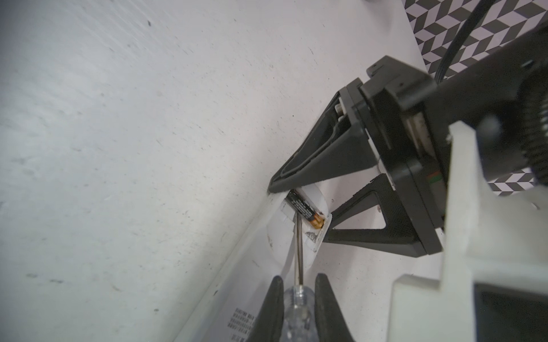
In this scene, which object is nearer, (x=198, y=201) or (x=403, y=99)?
(x=403, y=99)

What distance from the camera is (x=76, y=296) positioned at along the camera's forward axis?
0.08m

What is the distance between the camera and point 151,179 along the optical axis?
0.10 meters

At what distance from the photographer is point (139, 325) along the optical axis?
0.09m

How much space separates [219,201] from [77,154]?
2.61 inches

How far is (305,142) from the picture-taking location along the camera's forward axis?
0.12 meters

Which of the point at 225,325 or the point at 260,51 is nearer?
the point at 225,325

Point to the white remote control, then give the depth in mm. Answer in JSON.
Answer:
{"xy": [237, 311], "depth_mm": 111}

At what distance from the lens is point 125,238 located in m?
0.09

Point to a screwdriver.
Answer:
(300,254)

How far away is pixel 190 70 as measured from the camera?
11.7cm

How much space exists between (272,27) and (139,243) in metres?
0.17

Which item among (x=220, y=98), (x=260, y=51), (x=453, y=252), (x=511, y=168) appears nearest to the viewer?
(x=453, y=252)

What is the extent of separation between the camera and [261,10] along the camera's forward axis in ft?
0.49

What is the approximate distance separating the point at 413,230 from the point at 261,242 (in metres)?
0.09

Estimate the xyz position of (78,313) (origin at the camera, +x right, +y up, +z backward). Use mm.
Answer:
(-93, -54, -82)

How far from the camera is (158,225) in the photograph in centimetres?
10.2

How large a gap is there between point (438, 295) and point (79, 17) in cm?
17.3

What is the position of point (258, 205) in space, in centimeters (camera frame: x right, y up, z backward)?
(-2.4, -1.8, -13.9)
